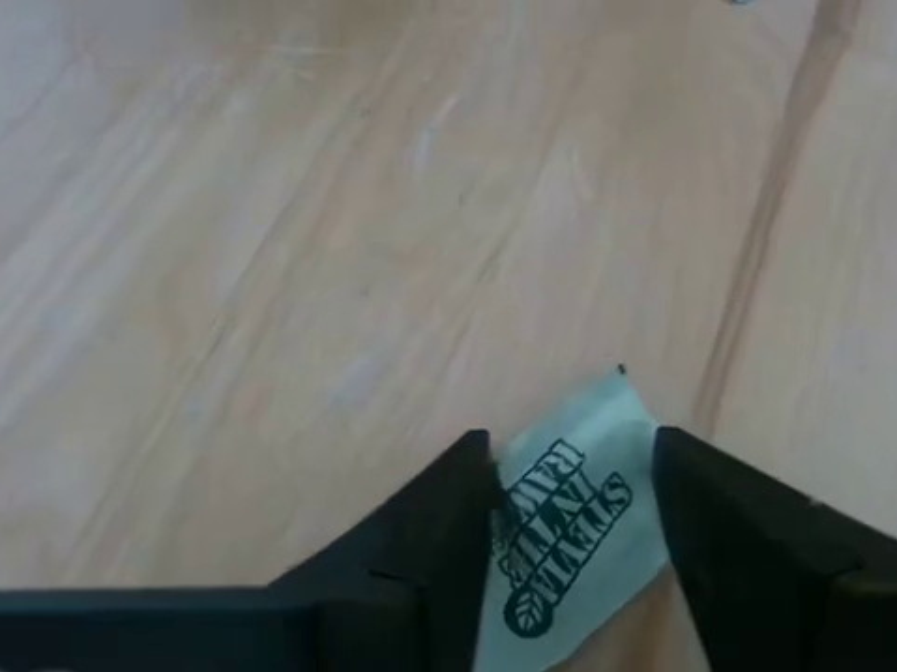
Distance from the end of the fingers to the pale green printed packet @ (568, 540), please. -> approx. 2.3 cm
